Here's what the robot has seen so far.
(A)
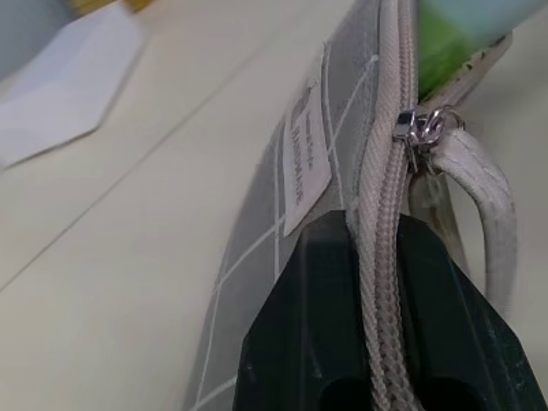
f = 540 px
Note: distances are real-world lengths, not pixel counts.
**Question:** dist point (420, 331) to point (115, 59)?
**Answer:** 42.6 cm

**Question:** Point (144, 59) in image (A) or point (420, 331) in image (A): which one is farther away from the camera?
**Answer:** point (144, 59) in image (A)

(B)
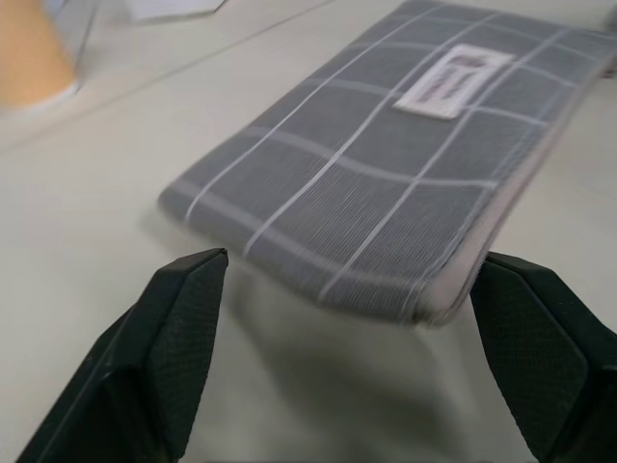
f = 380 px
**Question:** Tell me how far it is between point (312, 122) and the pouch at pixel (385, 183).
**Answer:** 4.9 cm

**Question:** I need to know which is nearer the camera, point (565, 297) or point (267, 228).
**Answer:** point (565, 297)

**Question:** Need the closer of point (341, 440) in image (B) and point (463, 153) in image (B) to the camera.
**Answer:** point (341, 440) in image (B)

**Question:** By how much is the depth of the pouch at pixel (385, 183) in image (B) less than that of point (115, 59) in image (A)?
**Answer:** 32.1 cm

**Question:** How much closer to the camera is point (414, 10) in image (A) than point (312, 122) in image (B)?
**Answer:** 4.1 cm

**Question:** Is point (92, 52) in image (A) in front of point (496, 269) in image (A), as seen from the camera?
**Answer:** no

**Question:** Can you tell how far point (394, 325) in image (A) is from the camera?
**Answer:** 6.7 cm

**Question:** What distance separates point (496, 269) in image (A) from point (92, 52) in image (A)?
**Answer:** 39.0 cm

